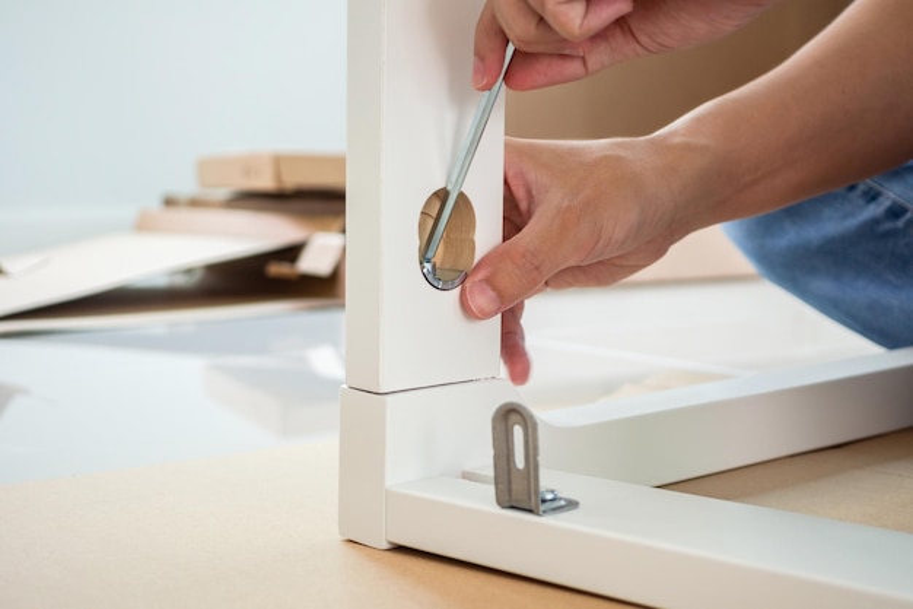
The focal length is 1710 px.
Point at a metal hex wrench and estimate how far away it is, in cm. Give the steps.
Location: (457, 180)
Opposite edges: (430, 282), (509, 43)
Apparent size = sqrt((509 - 430)^2 + (282 - 43)^2) = 252 px
Physical size ≈ 11.7 cm
Depth = focal length * physical size / apparent size = 1710 * 11.7 / 252 = 79.4 cm
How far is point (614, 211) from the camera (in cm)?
85.3
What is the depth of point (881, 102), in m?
0.948
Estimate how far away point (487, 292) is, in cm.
80.9
